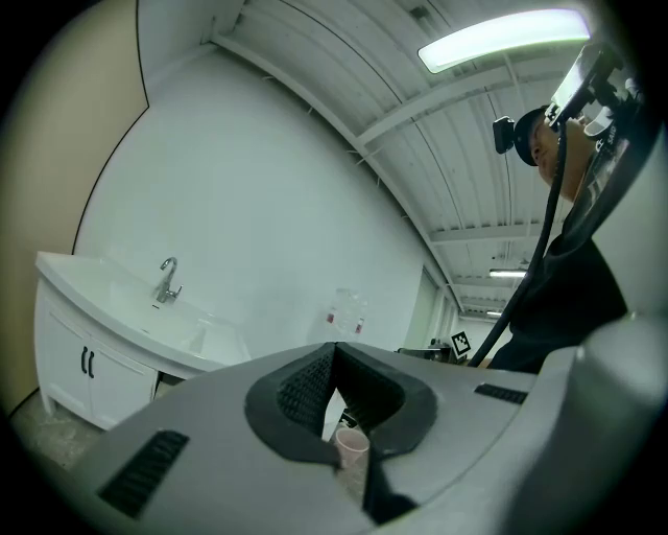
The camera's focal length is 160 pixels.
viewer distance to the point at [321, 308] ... 132 cm
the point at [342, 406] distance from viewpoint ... 88 cm
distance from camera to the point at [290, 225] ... 115 cm
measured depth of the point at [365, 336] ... 167 cm
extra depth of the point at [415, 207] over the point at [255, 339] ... 109 cm
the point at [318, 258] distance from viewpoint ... 131 cm
